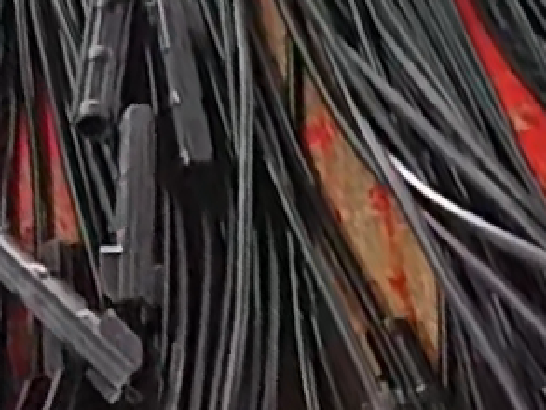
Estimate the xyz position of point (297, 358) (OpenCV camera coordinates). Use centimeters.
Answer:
(1.3, 8.6, 59.0)

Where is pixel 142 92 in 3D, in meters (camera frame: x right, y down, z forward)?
(-0.086, -0.074, 0.686)

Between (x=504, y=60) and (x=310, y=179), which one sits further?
(x=504, y=60)

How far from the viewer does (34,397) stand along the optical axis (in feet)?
1.774

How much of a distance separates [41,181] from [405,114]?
0.238 metres

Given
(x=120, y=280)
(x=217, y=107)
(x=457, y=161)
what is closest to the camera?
(x=120, y=280)

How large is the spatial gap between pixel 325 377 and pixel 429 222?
106mm

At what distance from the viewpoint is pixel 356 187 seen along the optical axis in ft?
2.285

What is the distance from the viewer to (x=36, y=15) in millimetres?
737

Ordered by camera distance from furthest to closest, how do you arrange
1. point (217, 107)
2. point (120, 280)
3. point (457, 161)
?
point (217, 107) → point (457, 161) → point (120, 280)

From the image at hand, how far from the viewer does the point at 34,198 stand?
666 mm

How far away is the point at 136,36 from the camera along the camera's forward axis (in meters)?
0.707

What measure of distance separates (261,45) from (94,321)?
10.68 inches

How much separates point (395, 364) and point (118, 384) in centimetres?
16.1

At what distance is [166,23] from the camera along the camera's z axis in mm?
715

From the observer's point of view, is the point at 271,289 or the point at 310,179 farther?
the point at 310,179

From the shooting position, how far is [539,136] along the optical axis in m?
0.727

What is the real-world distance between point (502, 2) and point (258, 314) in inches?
12.46

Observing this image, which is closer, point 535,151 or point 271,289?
point 271,289

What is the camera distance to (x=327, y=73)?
717 mm

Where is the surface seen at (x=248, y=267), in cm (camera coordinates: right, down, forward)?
(-1.4, 3.7, 62.1)

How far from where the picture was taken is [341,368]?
59.7 cm

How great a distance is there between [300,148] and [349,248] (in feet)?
0.270
